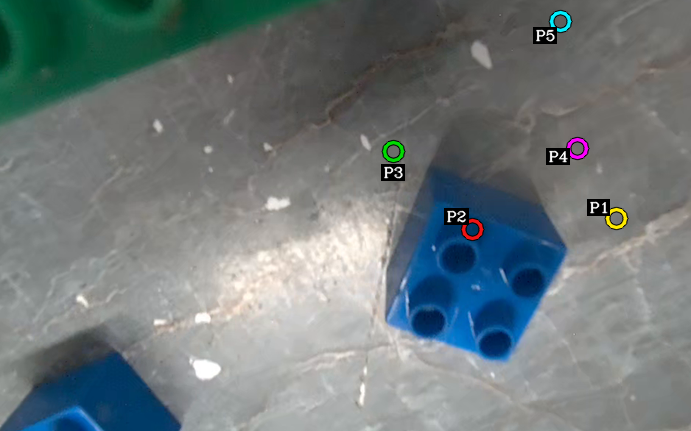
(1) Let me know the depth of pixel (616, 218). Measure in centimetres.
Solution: 11.8 centimetres
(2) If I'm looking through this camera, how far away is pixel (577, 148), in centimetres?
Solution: 11.2 centimetres
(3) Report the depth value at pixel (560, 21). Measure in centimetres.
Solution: 10.1 centimetres
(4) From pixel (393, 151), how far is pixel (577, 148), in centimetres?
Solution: 4.4 centimetres
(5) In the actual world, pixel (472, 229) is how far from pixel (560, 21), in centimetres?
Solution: 4.6 centimetres
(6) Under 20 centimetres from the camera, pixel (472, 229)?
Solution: yes
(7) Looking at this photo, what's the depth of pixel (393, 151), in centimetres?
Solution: 11.8 centimetres
